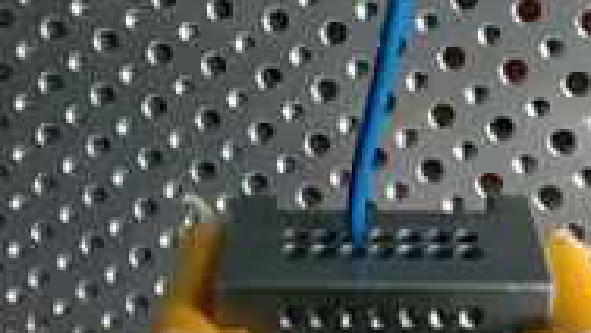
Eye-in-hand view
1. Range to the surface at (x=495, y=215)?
12.5 centimetres
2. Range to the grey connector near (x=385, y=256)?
12.1 centimetres
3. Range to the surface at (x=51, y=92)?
34.8 centimetres
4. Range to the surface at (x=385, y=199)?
32.4 centimetres
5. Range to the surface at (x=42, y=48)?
34.2 centimetres
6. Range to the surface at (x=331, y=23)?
31.1 centimetres
